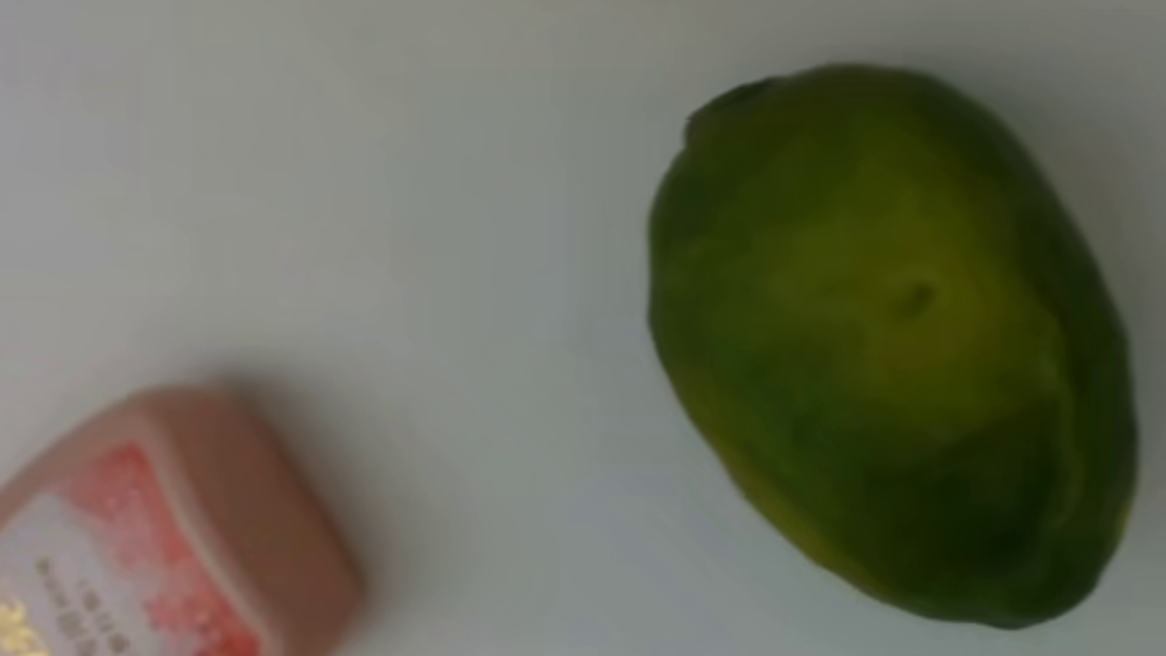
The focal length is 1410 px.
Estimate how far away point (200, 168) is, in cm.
25.7
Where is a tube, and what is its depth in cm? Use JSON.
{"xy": [142, 603], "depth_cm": 23.2}
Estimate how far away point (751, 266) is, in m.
0.190
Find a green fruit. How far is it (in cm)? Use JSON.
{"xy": [894, 344], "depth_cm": 18.4}
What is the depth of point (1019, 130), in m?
0.235
